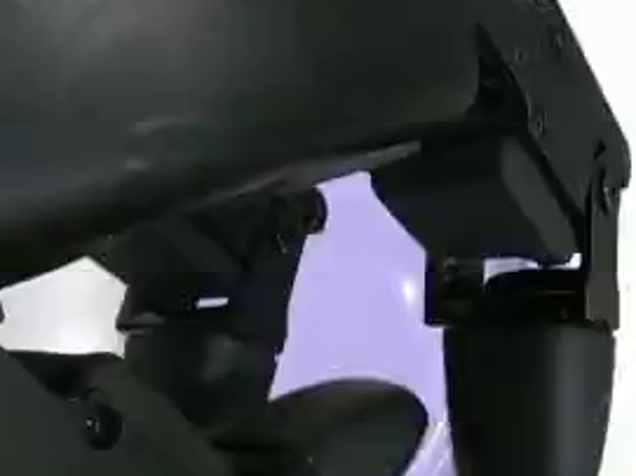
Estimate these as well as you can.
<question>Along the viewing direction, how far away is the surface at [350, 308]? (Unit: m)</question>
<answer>0.371 m.</answer>
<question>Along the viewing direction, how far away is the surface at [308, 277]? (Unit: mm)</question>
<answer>353 mm.</answer>
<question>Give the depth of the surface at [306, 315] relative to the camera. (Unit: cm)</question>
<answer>35.5 cm.</answer>
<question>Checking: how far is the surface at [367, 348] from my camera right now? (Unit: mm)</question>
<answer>380 mm.</answer>
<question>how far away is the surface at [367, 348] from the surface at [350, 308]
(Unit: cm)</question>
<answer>2.0 cm.</answer>
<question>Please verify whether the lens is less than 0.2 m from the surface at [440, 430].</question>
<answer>No.</answer>
